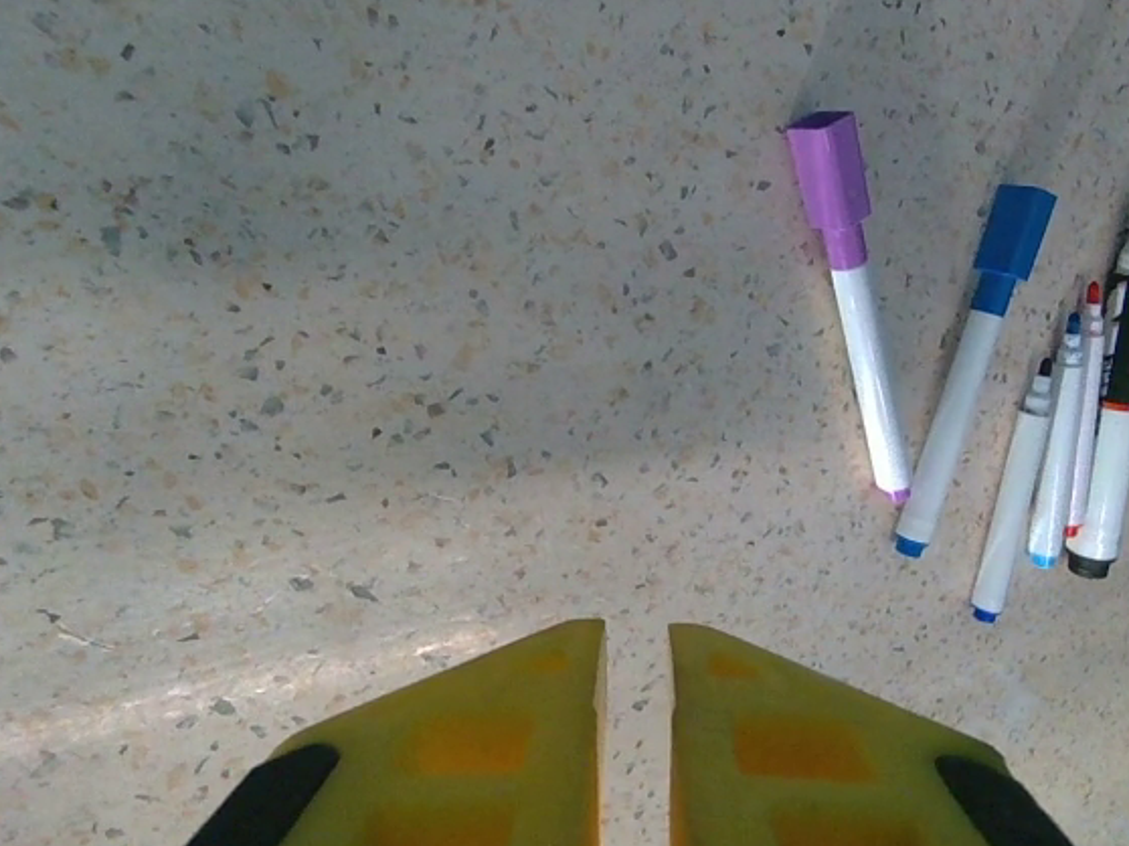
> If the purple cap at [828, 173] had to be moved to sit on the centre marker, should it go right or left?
left
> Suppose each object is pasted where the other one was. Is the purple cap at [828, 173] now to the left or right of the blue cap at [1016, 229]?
right
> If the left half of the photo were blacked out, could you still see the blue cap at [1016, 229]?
yes
